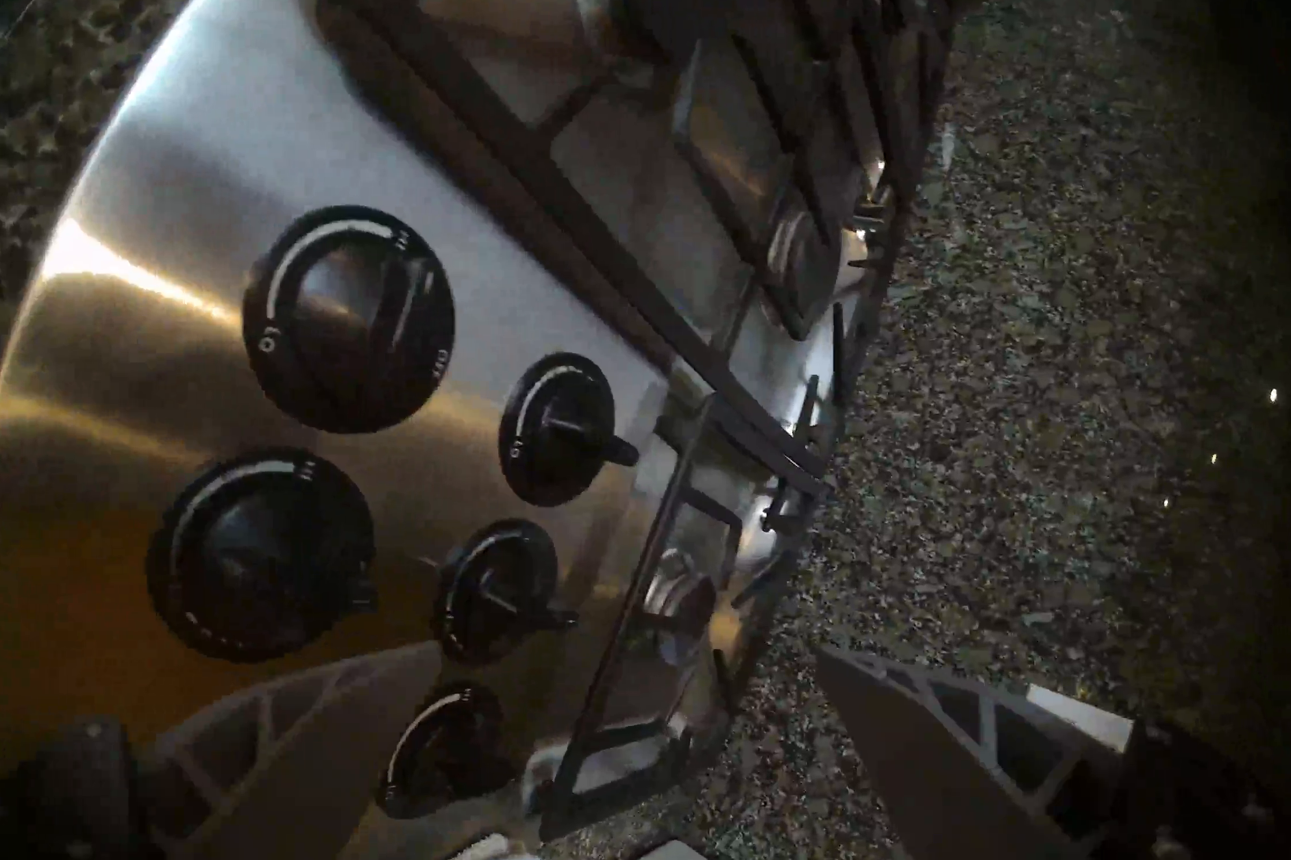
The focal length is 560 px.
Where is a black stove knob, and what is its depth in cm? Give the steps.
Pixel: (264, 548)
Edges: (151, 595), (370, 517)
Span in pixels = sqrt((370 - 151)**2 + (595 - 517)**2) = 232 px
True span ~ 6.8 cm
Distance = focal length * true span / span in pixels = 560 * 6.8 / 232 = 16.4 cm
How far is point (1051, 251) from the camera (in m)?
0.49
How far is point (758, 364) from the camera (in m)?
0.36
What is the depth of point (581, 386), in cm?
24.4
